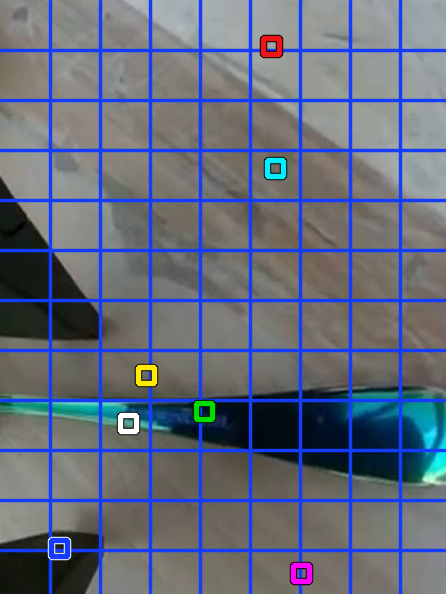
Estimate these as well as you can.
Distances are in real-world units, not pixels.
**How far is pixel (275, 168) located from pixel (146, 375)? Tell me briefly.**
Straight line: 4.2 cm.

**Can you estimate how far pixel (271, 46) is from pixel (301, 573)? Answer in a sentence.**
The distance is about 8.6 cm.

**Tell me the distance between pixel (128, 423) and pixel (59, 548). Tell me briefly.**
About 2.5 cm.

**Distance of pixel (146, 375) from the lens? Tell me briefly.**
Estimated at 10.3 cm.

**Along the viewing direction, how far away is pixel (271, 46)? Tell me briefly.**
10.0 cm from the camera.

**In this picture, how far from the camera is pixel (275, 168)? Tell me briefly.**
Somewhere near 9.8 cm.

